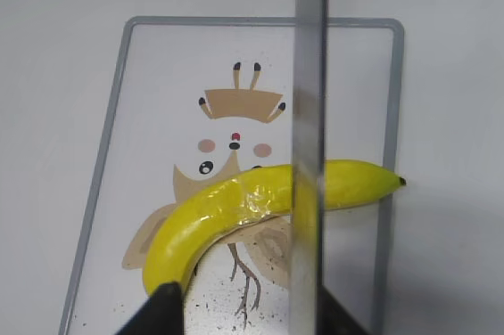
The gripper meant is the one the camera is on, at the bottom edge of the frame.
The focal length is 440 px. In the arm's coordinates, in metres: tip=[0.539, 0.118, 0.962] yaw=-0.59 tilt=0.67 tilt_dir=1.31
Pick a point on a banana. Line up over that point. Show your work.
Banana: at (257, 195)
Going straight down, the gripper lands at: (305, 321)
Gap right in the image ≈ -0.024 m
Gap up in the image ≈ 0.077 m
Image right, in the arm's axes = (cos(yaw), sin(yaw)) = (cos(-0.59), sin(-0.59)) = (0.831, -0.556)
Image up, in the arm's axes = (-sin(yaw), cos(yaw)) = (0.556, 0.831)
Move = gap right × image right + gap up × image up = -0.024 × (0.831, -0.556) + 0.077 × (0.556, 0.831) = (0.023, 0.077) m
New position = tip + move = (0.539, 0.118) + (0.023, 0.077) = (0.562, 0.195) m
Length of the move = √(0.023² + 0.077²) = 0.080 m
Lined up already (within 0.02 m)? 0.080 ≥ 0.02, so no
